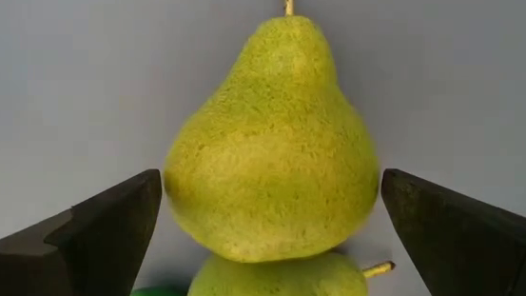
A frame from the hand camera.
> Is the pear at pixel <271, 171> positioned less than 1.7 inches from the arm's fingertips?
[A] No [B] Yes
B
